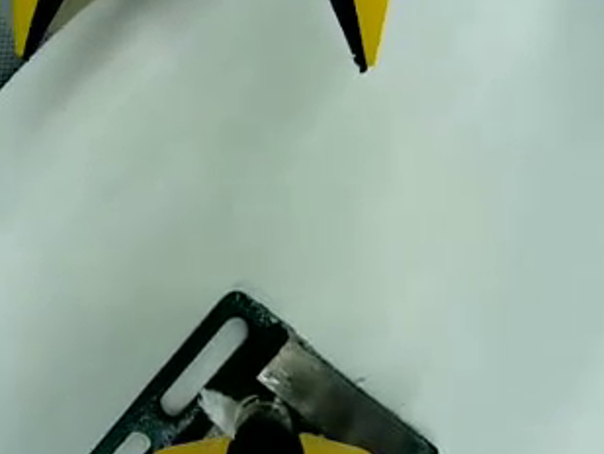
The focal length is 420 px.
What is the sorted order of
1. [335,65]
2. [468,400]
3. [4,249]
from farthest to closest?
[335,65]
[468,400]
[4,249]

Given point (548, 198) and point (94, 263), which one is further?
point (548, 198)

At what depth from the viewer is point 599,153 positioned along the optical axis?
24.1cm

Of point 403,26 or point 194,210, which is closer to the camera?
point 194,210

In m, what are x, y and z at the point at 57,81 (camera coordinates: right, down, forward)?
(-0.136, -0.085, 0.196)

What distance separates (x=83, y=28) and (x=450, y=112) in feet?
0.733

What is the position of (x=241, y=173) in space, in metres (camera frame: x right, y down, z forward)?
(-0.029, -0.026, 0.200)

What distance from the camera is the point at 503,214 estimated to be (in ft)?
0.714

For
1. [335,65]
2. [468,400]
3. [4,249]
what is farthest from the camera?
[335,65]

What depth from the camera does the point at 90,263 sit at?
182mm

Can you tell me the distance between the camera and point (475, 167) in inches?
8.67

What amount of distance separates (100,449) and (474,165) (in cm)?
24.7

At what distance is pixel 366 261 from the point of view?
201 mm

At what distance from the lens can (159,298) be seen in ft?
0.603

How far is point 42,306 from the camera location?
174 mm

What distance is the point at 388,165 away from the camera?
0.696 ft

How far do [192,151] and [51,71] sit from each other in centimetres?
10.4

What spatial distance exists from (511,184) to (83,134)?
241 millimetres

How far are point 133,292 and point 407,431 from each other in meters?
0.137

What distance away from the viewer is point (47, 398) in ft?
0.545

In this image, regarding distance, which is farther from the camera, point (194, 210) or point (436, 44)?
point (436, 44)

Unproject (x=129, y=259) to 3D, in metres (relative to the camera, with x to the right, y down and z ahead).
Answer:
(-0.082, 0.015, 0.185)

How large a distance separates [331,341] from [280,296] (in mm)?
33
